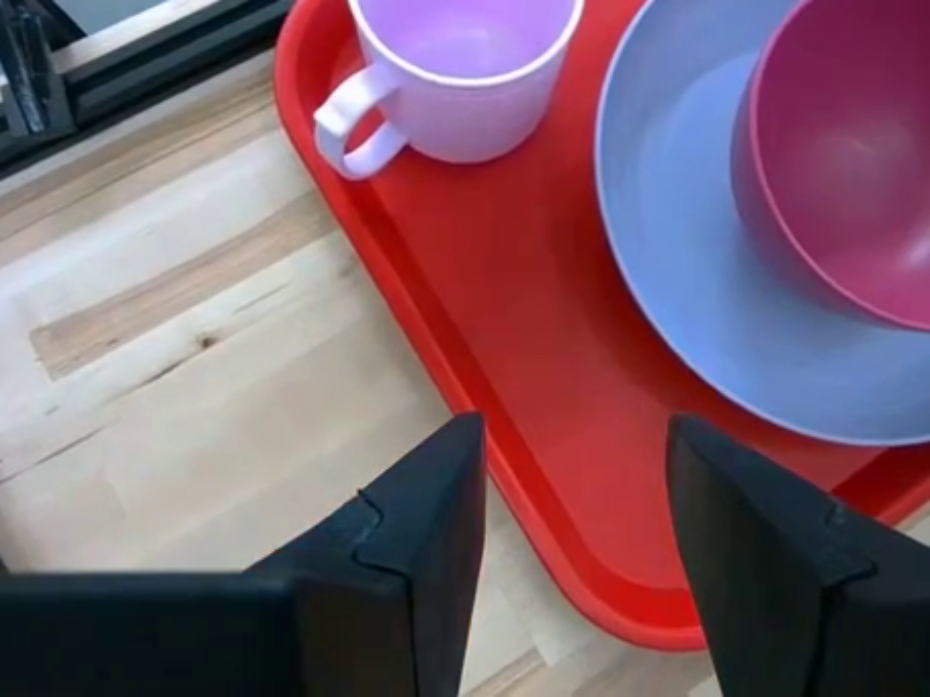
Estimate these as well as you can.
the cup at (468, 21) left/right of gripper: left
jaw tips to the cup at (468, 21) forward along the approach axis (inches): 10
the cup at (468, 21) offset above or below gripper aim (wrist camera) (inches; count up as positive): 3
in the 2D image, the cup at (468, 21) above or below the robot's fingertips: above
